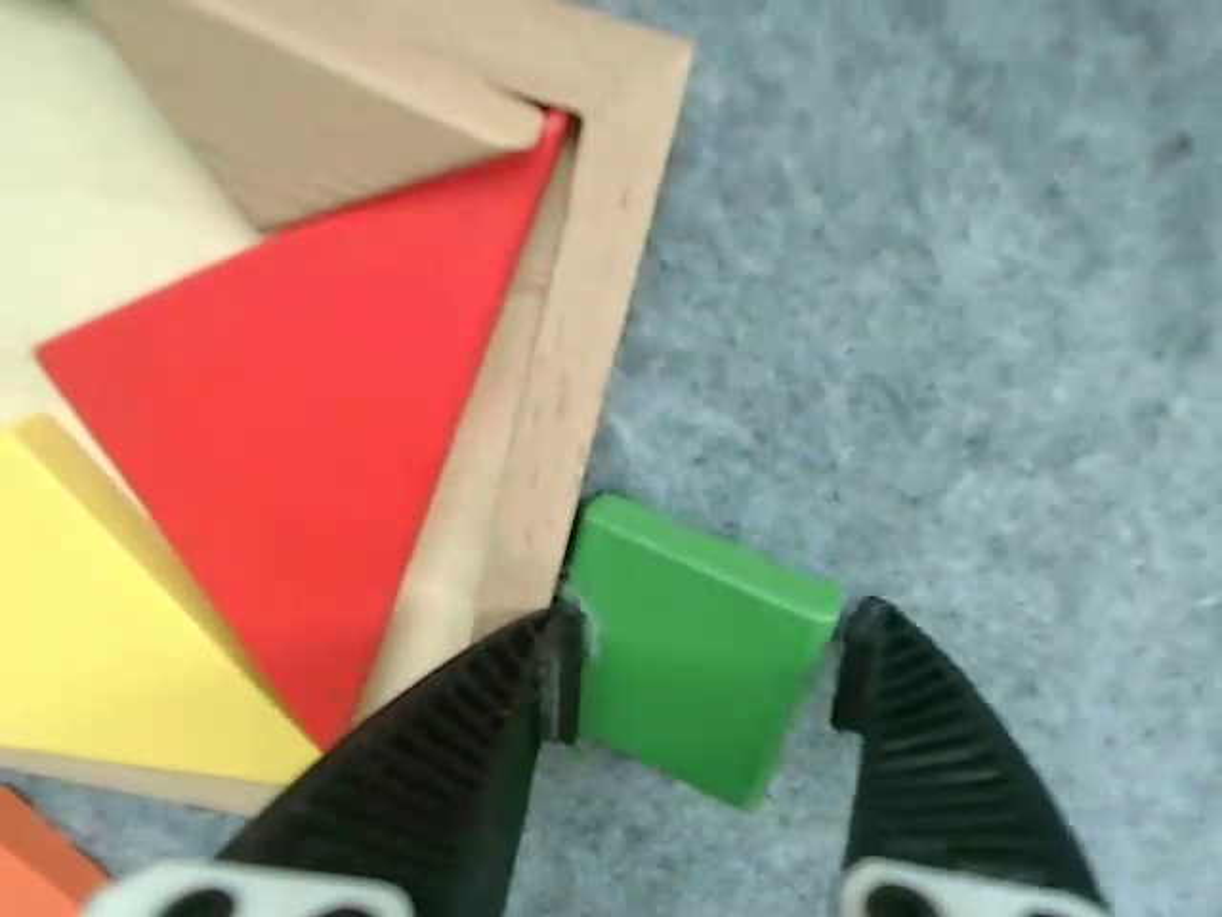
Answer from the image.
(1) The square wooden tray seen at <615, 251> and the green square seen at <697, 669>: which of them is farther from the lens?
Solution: The green square, I'd say.
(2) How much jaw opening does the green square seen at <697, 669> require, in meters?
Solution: Roughly 0.035 m.
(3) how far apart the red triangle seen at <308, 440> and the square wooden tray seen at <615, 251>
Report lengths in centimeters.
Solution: Around 4.3 cm.
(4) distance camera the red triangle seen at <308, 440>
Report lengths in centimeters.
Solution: Maybe 10.3 cm.
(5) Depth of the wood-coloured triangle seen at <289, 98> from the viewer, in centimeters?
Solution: Close to 8.7 cm.
